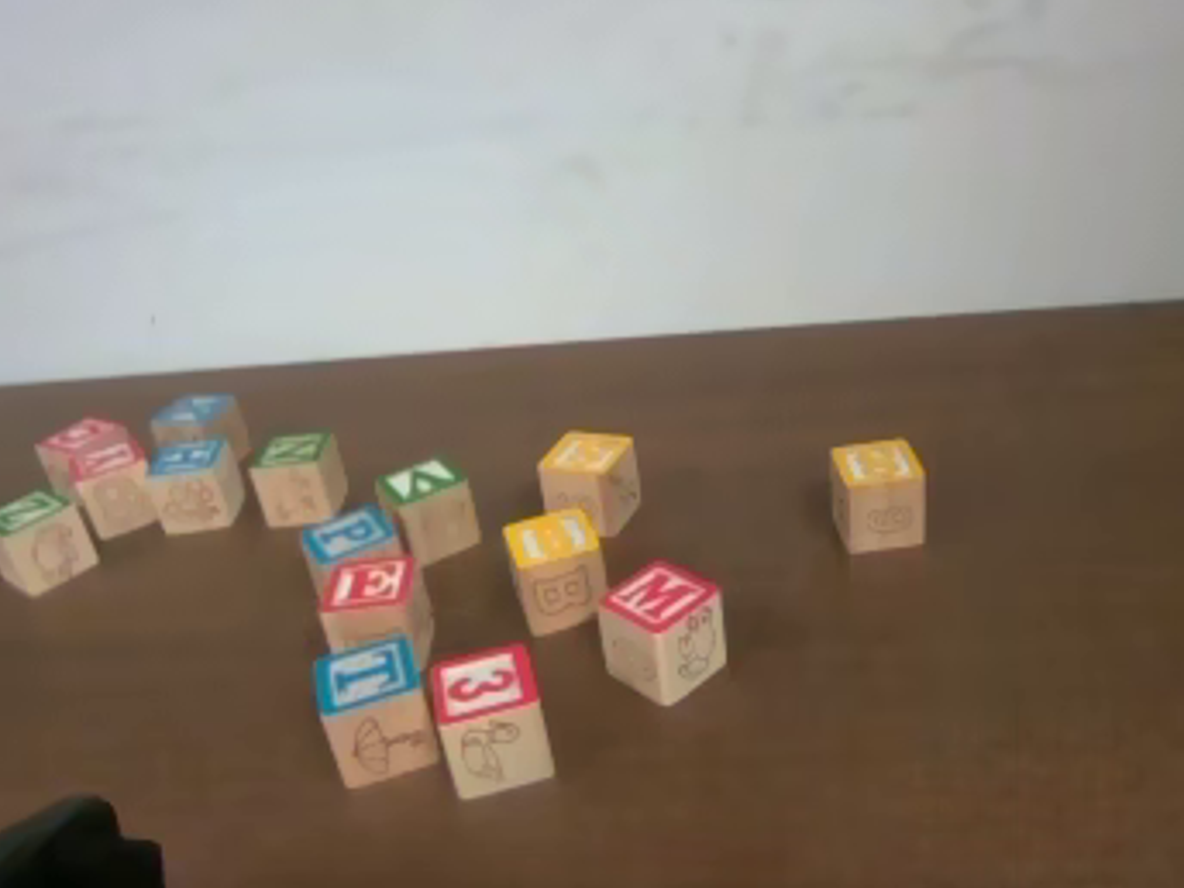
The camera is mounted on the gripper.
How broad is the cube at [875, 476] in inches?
1.3 inches
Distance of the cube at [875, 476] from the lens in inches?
16.5 inches
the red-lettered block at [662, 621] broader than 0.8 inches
yes
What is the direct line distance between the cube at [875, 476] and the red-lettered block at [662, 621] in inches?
4.4 inches
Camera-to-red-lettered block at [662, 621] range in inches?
14.0 inches
